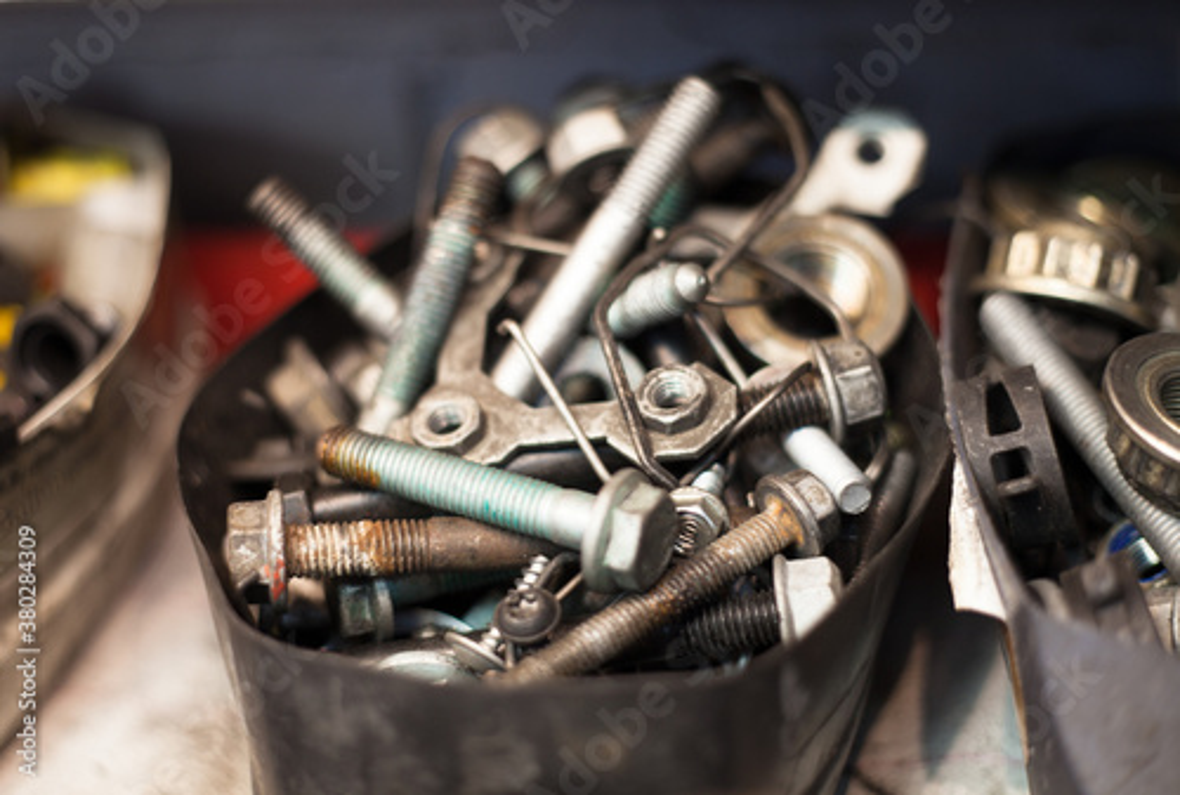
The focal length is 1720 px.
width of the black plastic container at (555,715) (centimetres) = 11.0
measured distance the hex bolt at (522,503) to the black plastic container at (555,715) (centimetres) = 4.8
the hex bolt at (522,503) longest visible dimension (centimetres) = 6.6
